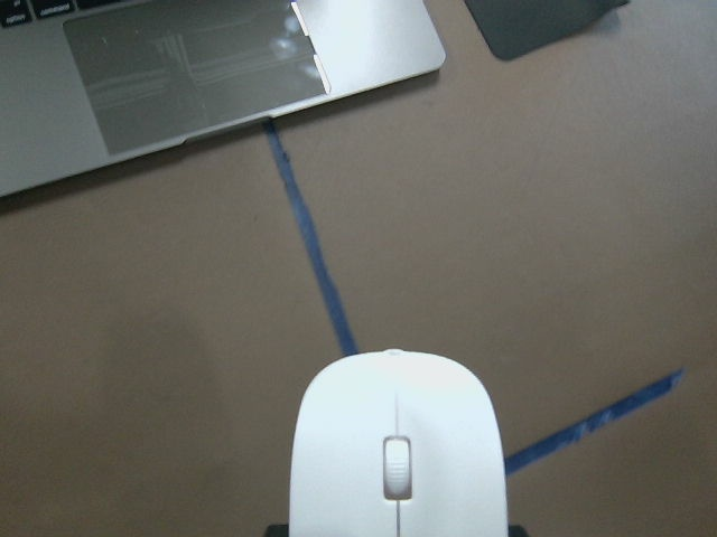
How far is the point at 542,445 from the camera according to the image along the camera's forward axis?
0.32 metres

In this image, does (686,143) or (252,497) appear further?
(686,143)

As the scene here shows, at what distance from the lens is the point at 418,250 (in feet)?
1.08

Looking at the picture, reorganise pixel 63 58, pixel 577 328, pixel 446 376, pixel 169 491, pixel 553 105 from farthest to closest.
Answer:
pixel 553 105 > pixel 577 328 > pixel 63 58 > pixel 169 491 > pixel 446 376

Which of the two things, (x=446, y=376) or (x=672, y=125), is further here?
(x=672, y=125)

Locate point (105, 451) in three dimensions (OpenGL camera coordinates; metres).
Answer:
(-0.133, -0.095, -0.274)

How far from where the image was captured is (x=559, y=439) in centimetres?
32.7

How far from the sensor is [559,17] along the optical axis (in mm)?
380

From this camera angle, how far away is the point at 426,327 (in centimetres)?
32.1

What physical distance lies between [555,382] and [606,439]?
0.05 metres

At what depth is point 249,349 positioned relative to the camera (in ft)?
0.98

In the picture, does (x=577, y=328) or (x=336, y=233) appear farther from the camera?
(x=577, y=328)

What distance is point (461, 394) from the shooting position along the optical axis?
134 millimetres

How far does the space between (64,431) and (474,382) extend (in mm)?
238

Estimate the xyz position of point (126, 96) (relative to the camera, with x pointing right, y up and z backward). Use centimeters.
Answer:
(-13.6, 10.2, -30.4)

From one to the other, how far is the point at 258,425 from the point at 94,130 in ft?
0.63

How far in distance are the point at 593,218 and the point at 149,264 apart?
288 mm

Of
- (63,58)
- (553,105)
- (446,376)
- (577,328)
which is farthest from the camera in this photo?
(553,105)

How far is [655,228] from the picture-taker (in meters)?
0.37

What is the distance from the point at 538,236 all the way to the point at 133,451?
10.89 inches

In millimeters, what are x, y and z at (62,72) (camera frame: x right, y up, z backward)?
(-171, 115, -299)

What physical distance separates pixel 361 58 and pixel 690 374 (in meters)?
0.31

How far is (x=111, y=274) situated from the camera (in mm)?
289
